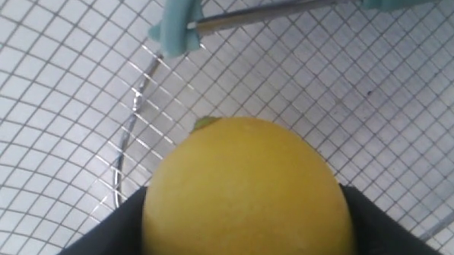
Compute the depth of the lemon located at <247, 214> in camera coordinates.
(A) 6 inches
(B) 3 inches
B
